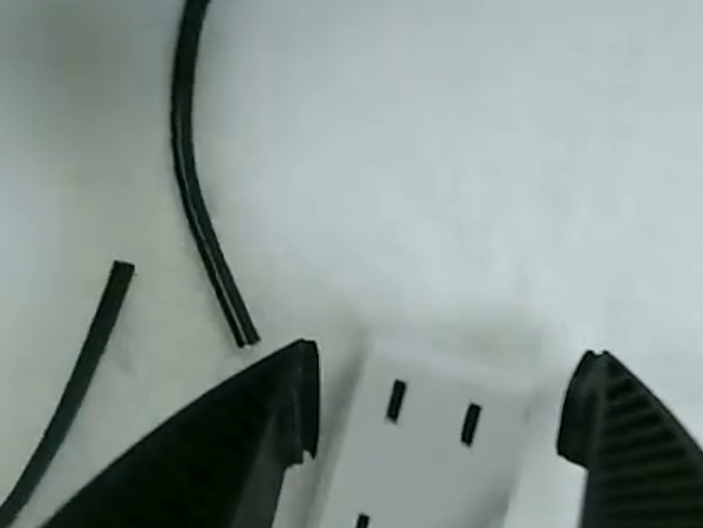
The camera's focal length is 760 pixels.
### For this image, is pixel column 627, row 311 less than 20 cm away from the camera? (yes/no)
Yes.

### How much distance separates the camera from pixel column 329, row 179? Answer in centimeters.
15.4 cm.

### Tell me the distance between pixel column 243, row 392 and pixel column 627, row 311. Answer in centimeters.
7.0 cm.

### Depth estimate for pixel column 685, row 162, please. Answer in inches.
5.4 in.

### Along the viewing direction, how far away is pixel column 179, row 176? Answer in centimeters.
16.2 cm.

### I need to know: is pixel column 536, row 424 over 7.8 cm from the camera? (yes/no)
Yes.

